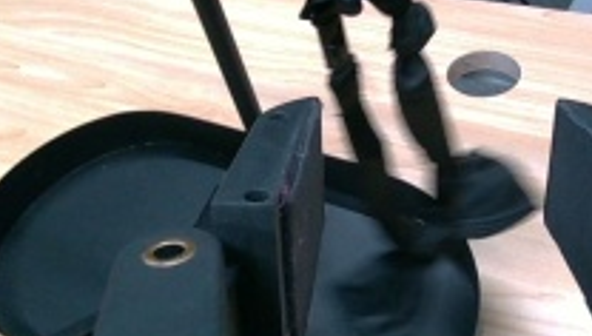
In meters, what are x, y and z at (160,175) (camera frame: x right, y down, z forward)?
(-0.083, 0.004, 0.408)

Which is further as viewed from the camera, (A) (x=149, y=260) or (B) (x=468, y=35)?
(B) (x=468, y=35)

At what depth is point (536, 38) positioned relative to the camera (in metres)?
0.416

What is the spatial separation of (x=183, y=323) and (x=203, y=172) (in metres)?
0.340

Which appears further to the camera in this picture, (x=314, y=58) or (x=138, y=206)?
(x=314, y=58)

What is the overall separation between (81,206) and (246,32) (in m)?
0.187

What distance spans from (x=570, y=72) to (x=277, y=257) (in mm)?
367

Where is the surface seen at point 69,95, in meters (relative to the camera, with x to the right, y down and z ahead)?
(-0.170, -0.056, 0.498)

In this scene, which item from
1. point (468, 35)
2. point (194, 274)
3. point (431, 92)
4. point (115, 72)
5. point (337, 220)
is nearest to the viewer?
point (194, 274)

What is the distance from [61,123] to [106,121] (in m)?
0.076

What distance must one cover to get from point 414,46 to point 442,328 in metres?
0.150

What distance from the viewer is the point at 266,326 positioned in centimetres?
7.9

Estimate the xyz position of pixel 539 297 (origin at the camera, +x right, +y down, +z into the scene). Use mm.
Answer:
(117, 63, 288)

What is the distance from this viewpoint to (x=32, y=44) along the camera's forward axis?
563 mm

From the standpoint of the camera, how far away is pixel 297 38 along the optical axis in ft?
1.583

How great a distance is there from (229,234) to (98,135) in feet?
1.200

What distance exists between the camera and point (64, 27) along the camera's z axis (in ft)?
1.880

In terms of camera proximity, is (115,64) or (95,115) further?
(115,64)

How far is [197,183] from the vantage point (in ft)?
1.292

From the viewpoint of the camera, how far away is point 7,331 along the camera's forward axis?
0.343 meters

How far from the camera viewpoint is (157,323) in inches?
2.49

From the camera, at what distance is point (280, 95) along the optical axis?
439 millimetres

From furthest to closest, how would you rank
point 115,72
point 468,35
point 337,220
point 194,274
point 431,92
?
point 115,72 → point 468,35 → point 337,220 → point 431,92 → point 194,274
